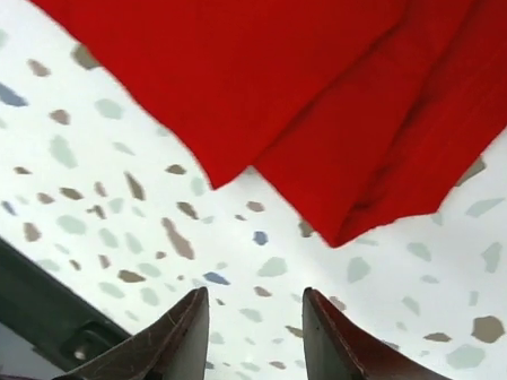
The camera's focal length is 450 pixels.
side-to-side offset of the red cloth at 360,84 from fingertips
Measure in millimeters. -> That's 37 mm to the right.
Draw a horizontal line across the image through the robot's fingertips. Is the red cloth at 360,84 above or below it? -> In the image, the red cloth at 360,84 is above the robot's fingertips.
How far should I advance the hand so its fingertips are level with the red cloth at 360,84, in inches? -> Estimated 2.3 in.
